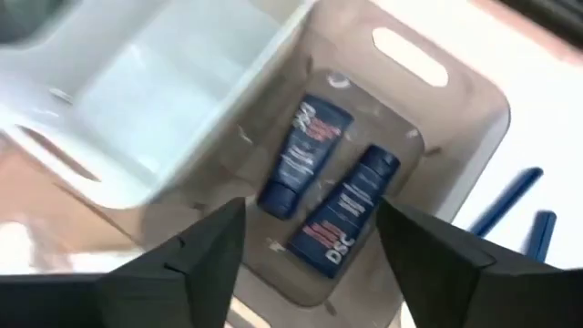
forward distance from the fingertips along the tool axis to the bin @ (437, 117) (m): 0.13
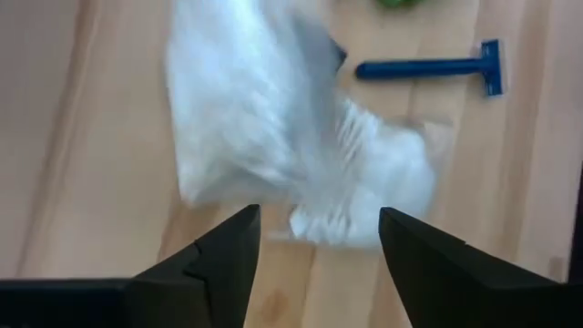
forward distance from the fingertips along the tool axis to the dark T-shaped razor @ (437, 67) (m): 0.10
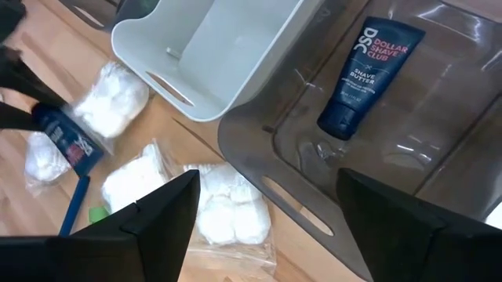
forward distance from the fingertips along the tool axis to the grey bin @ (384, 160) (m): 0.09
